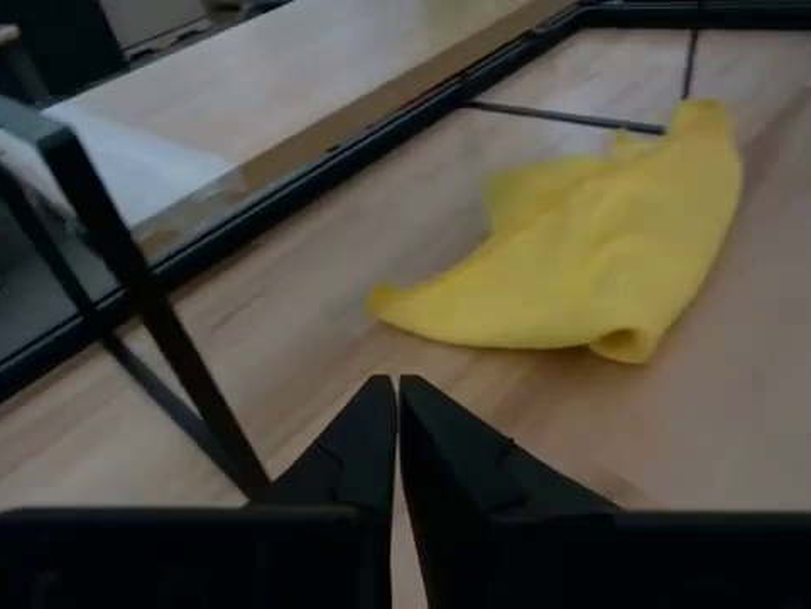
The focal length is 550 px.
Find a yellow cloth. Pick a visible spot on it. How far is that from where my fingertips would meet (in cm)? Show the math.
Where the fingertips would meet: at (400, 405), depth ≈ 11.0 cm
Yellow cloth: at (588, 268), depth ≈ 28.0 cm
Forward = object depth - fingertip depth = 28.0 - 11.0 = 17.0 cm
Right of the fingertips ≈ 11.3 cm
Down from the fingertips ≈ -4.1 cm
Straight-line distance = √(forward² + right² + down²) = √(17.0² + 11.3² + (-4.1)²) = 20.8 cm
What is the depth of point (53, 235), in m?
0.345
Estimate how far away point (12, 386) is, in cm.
35.4
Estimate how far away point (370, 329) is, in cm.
32.6
